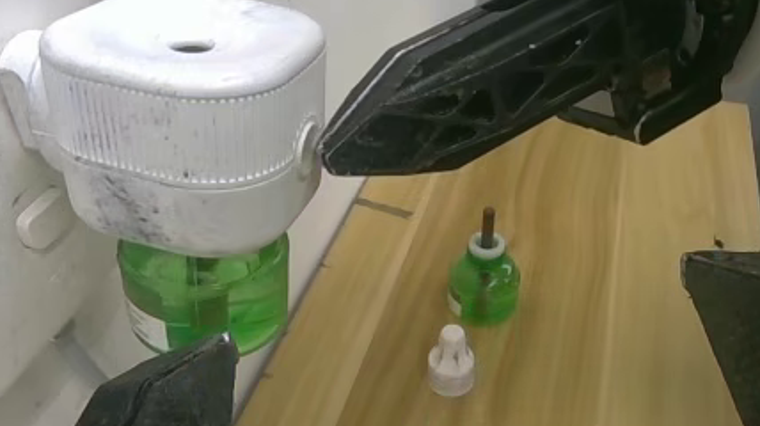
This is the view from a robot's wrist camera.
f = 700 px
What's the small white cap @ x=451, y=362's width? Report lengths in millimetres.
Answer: 26
